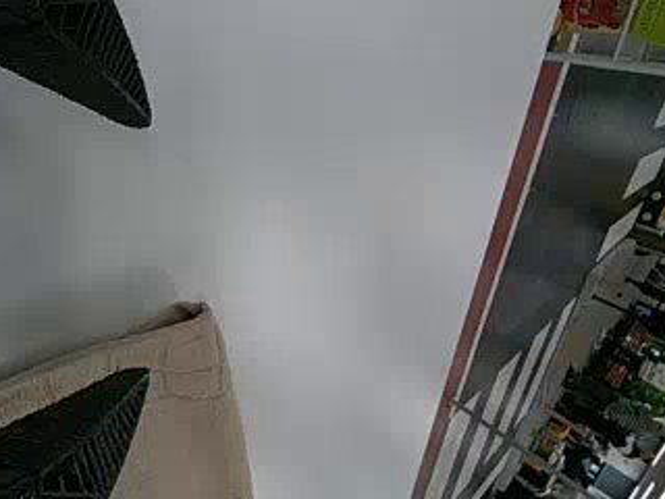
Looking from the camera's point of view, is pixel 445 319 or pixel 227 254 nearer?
pixel 227 254

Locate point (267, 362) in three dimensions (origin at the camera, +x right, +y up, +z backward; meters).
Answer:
(-0.052, -0.090, -0.357)

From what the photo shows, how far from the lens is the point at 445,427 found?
397.9 centimetres

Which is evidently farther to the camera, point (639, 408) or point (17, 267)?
point (639, 408)

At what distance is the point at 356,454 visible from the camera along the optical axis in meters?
0.564

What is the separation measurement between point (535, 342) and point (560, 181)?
95.62 inches

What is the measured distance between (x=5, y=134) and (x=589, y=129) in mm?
4074

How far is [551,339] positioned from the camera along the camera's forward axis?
5901 mm

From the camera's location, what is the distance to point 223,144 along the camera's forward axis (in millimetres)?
249

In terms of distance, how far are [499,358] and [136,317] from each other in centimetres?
456.4

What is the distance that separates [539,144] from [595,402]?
6687 millimetres

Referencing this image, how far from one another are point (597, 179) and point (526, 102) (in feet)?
14.898

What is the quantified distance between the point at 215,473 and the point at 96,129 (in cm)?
27.3

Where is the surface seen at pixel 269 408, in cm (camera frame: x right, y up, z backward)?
(-5.4, -13.6, -38.5)

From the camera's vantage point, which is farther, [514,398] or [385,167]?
[514,398]

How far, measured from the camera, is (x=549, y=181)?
3.332 meters

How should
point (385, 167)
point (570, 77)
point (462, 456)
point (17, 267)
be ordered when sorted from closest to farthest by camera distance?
point (17, 267), point (385, 167), point (570, 77), point (462, 456)

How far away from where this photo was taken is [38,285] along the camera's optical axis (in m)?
0.208

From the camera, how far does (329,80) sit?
0.286 m

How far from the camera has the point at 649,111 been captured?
4.811m

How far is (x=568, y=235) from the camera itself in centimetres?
440.8

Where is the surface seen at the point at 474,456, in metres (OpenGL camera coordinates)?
(1.744, -2.537, -5.497)

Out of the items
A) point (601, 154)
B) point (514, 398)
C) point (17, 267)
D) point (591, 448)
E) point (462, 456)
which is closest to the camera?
point (17, 267)
